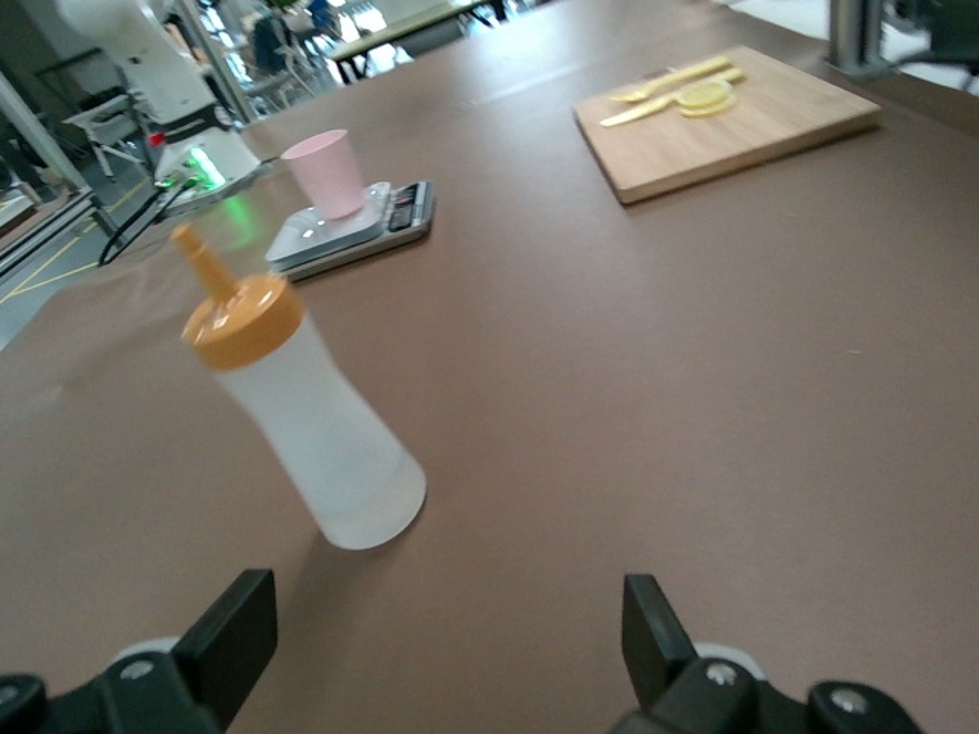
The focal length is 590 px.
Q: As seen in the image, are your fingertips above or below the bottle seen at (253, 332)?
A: below
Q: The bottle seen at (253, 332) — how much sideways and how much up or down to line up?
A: left by 3.6 inches; up by 2.5 inches
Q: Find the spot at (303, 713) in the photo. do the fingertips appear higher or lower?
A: higher
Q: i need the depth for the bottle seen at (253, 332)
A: 10.0 inches
